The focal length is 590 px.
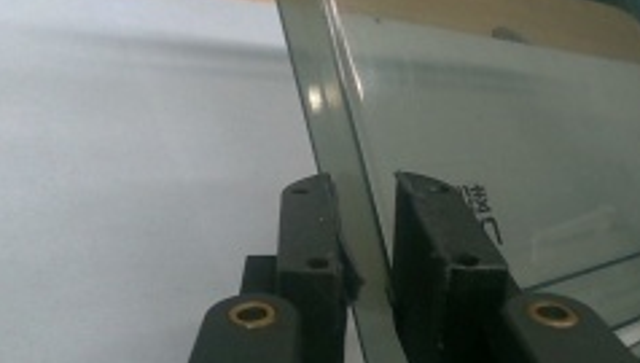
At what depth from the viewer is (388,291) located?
0.098 metres

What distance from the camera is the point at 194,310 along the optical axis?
0.123 metres

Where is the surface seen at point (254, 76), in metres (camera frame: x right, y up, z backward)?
(-0.021, 0.032, -0.183)

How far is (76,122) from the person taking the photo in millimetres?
138

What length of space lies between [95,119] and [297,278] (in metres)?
0.088

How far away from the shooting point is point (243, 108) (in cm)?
17.1

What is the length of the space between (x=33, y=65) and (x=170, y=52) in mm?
40

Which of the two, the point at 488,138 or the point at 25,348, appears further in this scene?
the point at 488,138

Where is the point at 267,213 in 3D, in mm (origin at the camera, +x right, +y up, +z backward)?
(-14, -8, -151)

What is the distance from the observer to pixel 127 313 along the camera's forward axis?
0.379 ft

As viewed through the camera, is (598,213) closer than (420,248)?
No

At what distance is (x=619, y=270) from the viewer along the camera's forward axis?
17.9 centimetres

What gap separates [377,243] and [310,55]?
3.9 centimetres

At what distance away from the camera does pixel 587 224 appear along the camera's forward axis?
7.02 inches

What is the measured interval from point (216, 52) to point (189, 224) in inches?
2.63

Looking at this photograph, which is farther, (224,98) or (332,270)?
(224,98)

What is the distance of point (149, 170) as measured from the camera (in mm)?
140

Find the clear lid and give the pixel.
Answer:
[525, 125]
